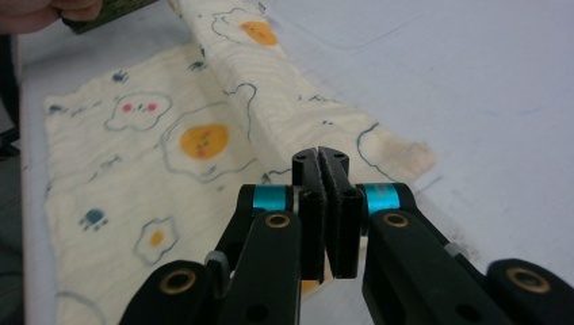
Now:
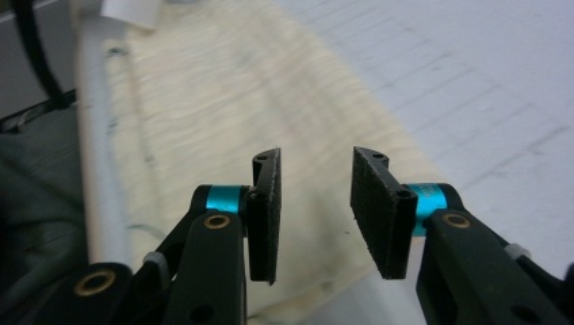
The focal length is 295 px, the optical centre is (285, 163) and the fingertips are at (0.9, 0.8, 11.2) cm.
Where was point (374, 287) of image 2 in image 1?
out of view
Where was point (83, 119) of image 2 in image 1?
[23, 180]
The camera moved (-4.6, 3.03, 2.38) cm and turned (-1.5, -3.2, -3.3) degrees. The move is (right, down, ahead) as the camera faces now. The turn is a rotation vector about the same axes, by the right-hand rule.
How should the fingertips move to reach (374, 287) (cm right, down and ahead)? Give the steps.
Match in image 1: out of view, so can't triangulate
Estimated depth: about 12.3 cm
Right of the camera = (x - centre x) * depth / focal length = (374 - 285) * 12.3 / 295 = 3.7 cm
Down from the camera = (y - centre y) * depth / focal length = (287 - 163) * 12.3 / 295 = 5.2 cm
Offset = (right, down, depth) - fingertips = (3.7, 5.2, 12.3) - (0.9, 0.8, 11.2) = (2.8, 4.4, 1.1) cm
If I closed now, would that point be between the fingertips? no
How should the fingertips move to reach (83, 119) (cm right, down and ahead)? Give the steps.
Match in image 1: (23, 180)
Lens distortion: small
Corrected for the turn = (23, 180) rotated by (1.5, 3.2, 3.3) degrees = (51, 158)
Parallax in y = 158 - 119 = 39 px
Pixels from centre = 158 - 163 = -5 px
Depth = (focal length * move down - pixels from centre * move ahead) / parallax = (295 * 3.03 - (-5) * 2.38) / 39 = (893.85 - (-11.9)) / 39 = 905.75 / 39 = 23.2 cm
Right of the camera: about -16.1 cm
Down from the camera: about -3.4 cm
Offset = (right, down, depth) - fingertips = (-16.1, -3.4, 23.2) - (0.9, 0.8, 11.2) = (-17.0, -4.2, 12.0) cm
If I closed now, would that point be between the fingertips? no
